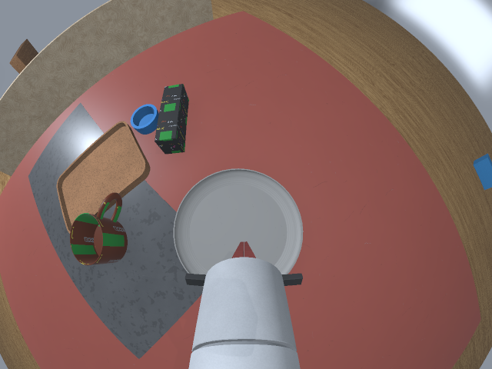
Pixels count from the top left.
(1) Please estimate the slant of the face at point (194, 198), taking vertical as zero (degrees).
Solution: 71
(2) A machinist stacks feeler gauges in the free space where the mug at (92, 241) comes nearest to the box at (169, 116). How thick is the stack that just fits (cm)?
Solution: 9.1
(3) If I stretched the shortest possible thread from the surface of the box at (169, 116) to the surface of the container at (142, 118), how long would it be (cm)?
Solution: 1.5
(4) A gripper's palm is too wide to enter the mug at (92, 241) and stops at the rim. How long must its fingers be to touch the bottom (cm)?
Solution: 5.5
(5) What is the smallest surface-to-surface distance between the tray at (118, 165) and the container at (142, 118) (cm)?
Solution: 0.7
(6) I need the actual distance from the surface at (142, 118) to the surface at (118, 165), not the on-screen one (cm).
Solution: 9.8
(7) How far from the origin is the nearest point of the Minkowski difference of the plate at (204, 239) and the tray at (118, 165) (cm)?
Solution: 7.8
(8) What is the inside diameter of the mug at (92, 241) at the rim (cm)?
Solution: 6.9
